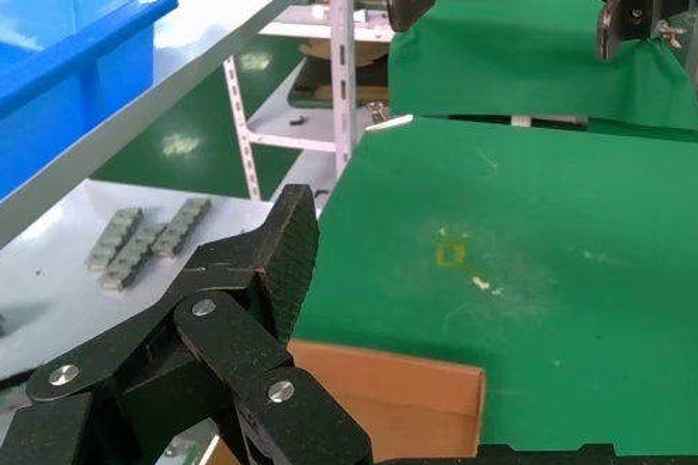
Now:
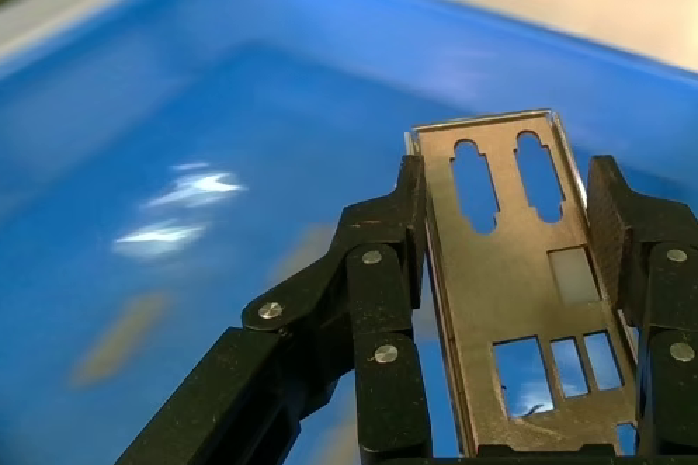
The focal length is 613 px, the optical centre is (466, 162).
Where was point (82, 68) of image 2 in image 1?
out of view
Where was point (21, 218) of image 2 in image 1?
out of view
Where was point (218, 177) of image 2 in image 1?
out of view
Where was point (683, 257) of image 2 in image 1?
on the gripper
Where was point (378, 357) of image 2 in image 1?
on the gripper
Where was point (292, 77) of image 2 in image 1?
out of view
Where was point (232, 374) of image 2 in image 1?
on the gripper
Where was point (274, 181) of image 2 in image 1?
out of view
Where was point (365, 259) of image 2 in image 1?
on the gripper
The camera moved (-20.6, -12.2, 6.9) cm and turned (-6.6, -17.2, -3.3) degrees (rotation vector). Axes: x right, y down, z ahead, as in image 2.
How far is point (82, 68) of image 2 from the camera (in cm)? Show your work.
Same point in image 1: out of view, so can't triangulate
Depth ≈ 34.1 cm
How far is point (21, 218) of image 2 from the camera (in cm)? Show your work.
Same point in image 1: out of view, so can't triangulate
Depth ≈ 32.1 cm
